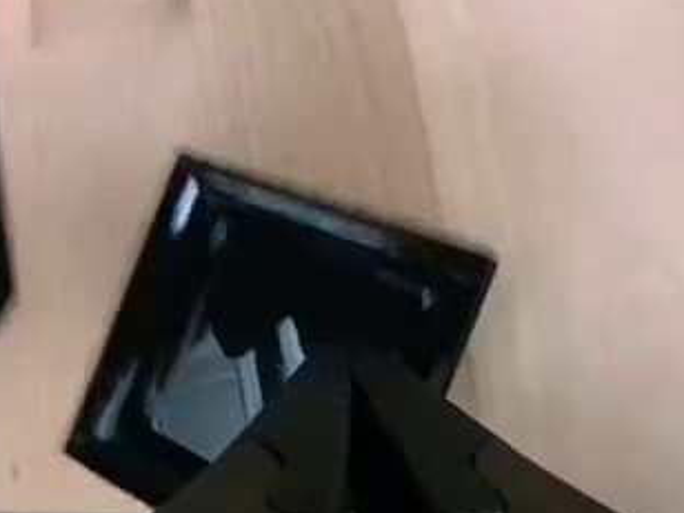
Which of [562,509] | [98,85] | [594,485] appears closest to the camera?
[562,509]

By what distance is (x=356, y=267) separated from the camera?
0.440 feet

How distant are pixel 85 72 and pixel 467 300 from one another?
10.8 centimetres

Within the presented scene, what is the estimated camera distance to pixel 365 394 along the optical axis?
0.086m

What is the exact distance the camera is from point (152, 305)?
0.488ft

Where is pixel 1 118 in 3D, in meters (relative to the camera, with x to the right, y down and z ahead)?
(-0.088, -0.036, 0.178)

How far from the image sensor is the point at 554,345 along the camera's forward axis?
4.94 inches

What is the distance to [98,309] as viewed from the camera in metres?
0.158

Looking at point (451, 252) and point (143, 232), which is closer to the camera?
point (451, 252)

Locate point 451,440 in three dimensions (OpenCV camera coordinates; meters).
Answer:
(0.011, 0.019, 0.074)

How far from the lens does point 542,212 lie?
0.129 meters

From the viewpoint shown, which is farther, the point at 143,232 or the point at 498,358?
the point at 143,232

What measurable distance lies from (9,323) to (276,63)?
0.291 ft

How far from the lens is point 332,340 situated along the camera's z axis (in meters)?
0.131

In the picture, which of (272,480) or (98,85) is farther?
(98,85)

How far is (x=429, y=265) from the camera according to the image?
0.435 ft

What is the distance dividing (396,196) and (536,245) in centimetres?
2.7

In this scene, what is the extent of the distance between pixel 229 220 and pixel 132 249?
0.027 meters

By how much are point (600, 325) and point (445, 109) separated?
4.8 centimetres

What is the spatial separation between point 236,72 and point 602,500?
108 mm

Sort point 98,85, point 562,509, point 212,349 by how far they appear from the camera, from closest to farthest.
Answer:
point 562,509 → point 212,349 → point 98,85

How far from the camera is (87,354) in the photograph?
15.8 centimetres

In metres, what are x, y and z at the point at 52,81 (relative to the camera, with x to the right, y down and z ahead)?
(-0.073, -0.044, 0.173)
